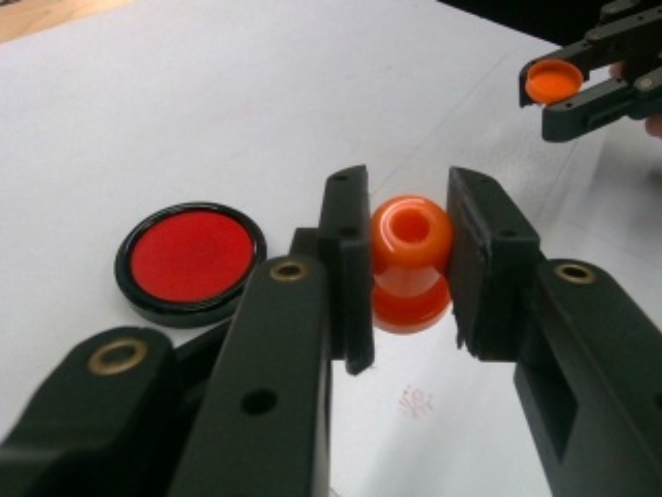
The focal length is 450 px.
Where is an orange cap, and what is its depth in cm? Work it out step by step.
Position in the image: (553, 79)
Edge pixels: (526, 81), (582, 81)
Size in pixels = 582 − 526 = 56 px
Physical size ≈ 2.8 cm
Depth = focal length × physical size ÷ size in pixels = 450 × 2.8 ÷ 56 = 22.5 cm
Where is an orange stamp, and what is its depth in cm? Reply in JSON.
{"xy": [410, 257], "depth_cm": 9.8}
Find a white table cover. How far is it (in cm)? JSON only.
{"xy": [94, 125], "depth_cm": 28.3}
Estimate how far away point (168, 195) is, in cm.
25.1
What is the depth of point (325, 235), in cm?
8.1
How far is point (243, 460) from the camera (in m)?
0.04
